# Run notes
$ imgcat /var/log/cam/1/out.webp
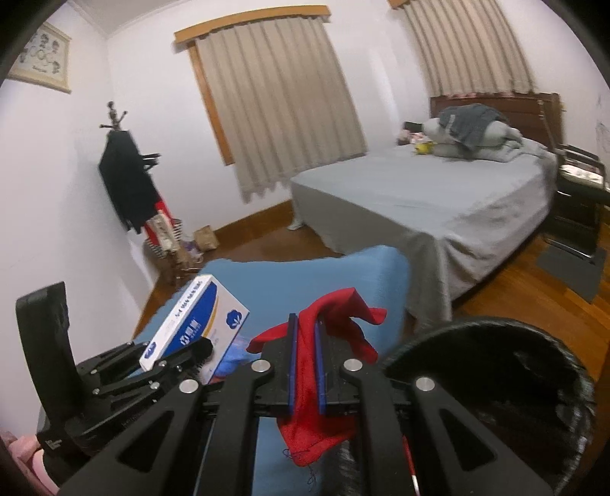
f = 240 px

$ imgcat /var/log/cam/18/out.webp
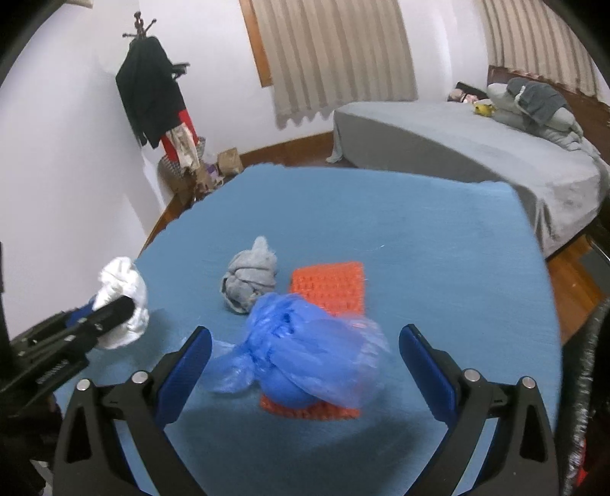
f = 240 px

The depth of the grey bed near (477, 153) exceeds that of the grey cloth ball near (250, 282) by 372 millimetres.
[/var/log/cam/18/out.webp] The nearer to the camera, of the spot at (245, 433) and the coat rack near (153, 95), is the spot at (245, 433).
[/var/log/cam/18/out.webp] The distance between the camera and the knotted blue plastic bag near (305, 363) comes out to 109 millimetres.
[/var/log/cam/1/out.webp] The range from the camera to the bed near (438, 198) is 791 millimetres.
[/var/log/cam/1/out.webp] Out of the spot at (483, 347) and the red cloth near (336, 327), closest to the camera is the red cloth near (336, 327).
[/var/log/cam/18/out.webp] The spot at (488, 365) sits 120 millimetres from the camera.
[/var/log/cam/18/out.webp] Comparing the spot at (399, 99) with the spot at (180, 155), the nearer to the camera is the spot at (180, 155).
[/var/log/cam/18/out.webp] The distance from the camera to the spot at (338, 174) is 391 millimetres.
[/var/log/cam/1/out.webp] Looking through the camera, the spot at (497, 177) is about 845 millimetres away.
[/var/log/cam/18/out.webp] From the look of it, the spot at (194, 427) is 130 millimetres from the camera.
